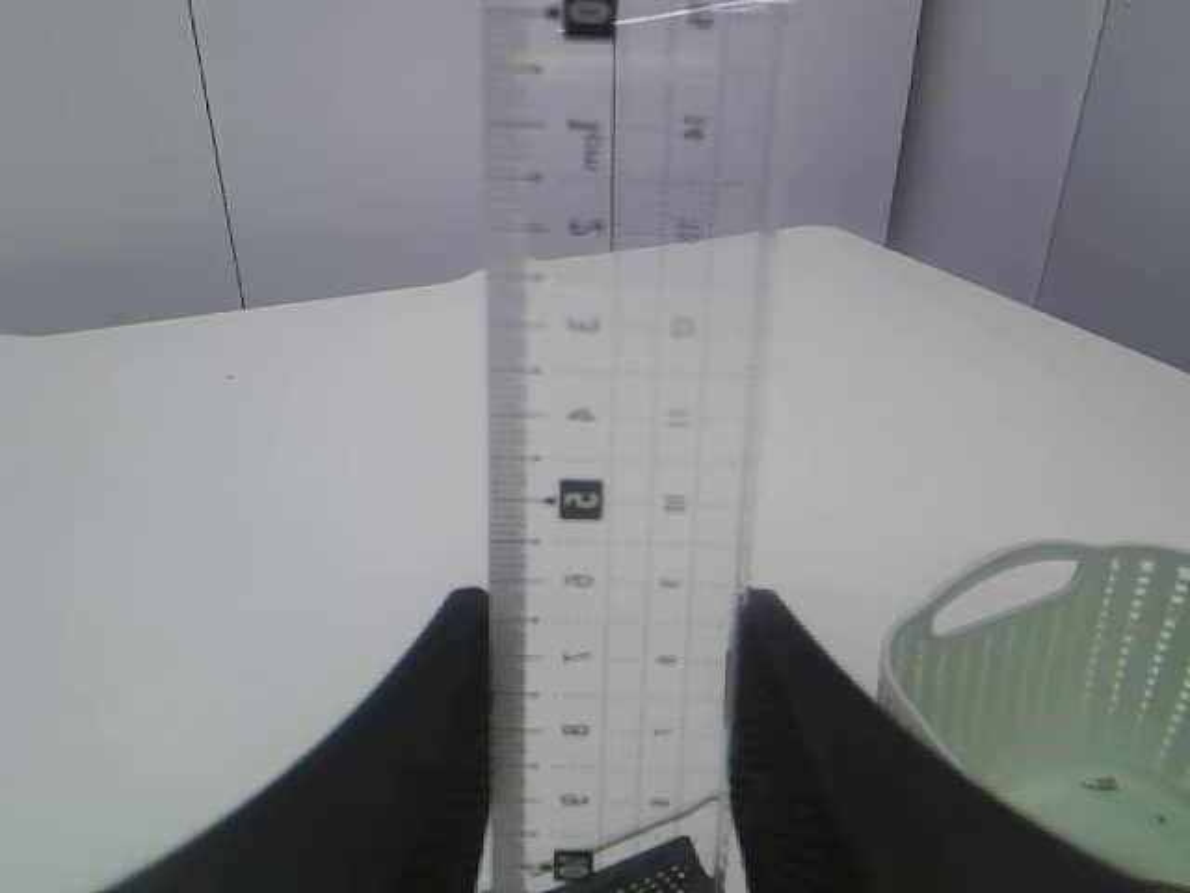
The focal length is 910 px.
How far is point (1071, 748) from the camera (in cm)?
35.1
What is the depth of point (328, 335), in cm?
73.3
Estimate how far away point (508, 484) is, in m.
0.11
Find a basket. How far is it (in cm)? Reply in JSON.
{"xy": [1055, 698], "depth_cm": 34.3}
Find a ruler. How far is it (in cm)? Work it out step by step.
Pixel: (629, 110)
Edge pixels: (489, 446), (750, 446)
Apparent span = 750 - 489 = 261 px
True span ~ 3.1 cm
Depth = focal length * true span / apparent span = 910 * 3.1 / 261 = 10.8 cm
